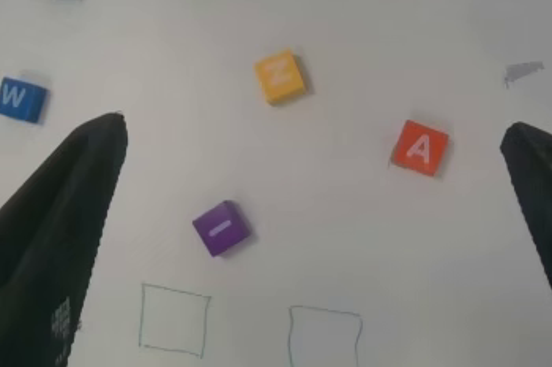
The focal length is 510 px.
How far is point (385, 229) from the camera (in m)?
0.357
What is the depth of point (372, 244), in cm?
35.7
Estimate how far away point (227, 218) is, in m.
0.358
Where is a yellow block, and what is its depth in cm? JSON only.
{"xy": [279, 74], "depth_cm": 36.3}
